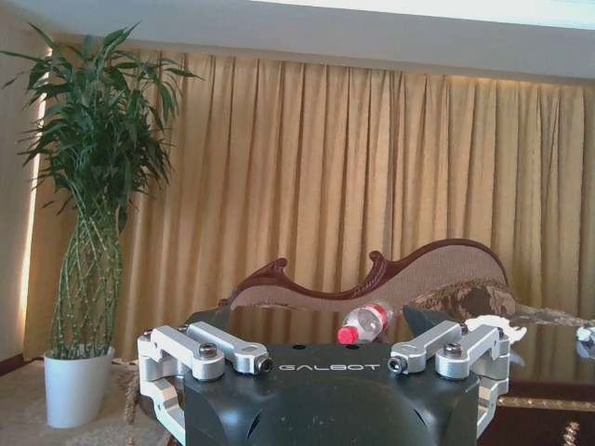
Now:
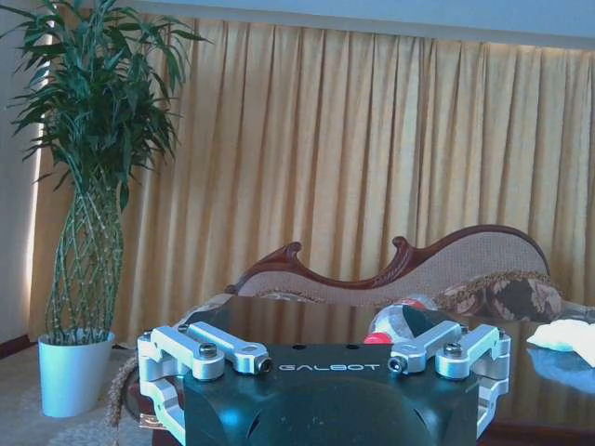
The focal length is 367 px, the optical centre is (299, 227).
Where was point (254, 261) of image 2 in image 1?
[243, 276]
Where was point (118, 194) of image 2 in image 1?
[117, 218]
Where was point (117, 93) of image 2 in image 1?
[118, 126]
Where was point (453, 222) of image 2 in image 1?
[424, 236]
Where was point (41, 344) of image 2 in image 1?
[46, 359]
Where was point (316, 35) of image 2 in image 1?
[296, 68]
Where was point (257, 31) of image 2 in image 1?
[243, 65]
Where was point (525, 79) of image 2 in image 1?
[484, 107]
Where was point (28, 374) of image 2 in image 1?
[28, 391]
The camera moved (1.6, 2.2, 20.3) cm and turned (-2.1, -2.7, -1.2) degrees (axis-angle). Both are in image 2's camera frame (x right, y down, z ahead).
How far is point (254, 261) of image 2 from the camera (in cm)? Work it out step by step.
Match in image 1: (243, 276)
Lens distortion: small
Without the rotation = (243, 276) rotated by (2.1, 2.7, 1.2) degrees = (260, 261)
Parallax in x = 260 - 254 = 6 px, too small to triangulate
Depth ≈ 247.5 cm
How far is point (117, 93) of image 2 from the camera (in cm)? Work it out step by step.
Match in image 1: (118, 126)
Lens distortion: small
Without the rotation = (118, 126) rotated by (2.1, 2.7, 1.2) degrees = (139, 110)
Parallax in x = 139 - 117 = 22 px
Pixels from centre = 139 - 299 = -160 px
Depth = (focal length * move right - pixels from centre * move ahead) / parallax = (367 * 1.6 - (-160) * 20.3) / 22 = (587.2 - (-3248)) / 22 = 3835.2 / 22 = 174.3 cm
